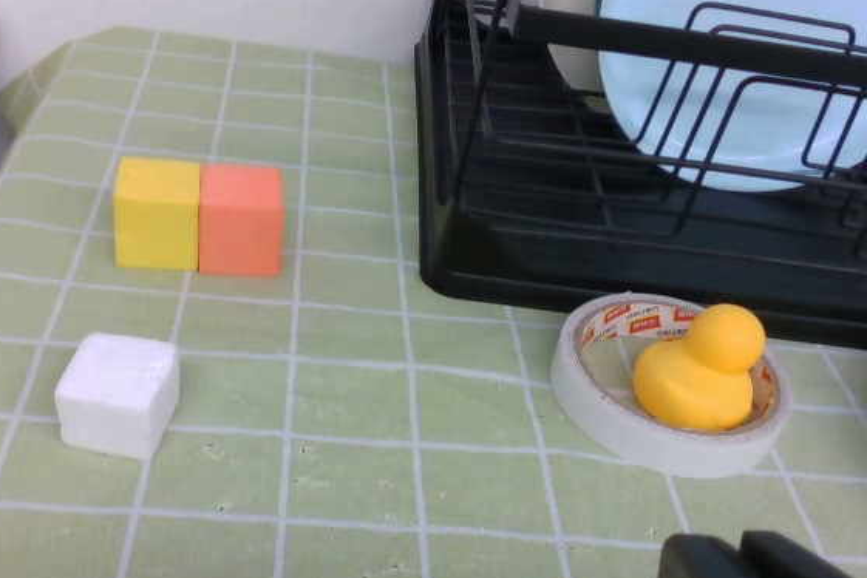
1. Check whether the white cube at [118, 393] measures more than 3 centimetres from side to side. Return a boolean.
true
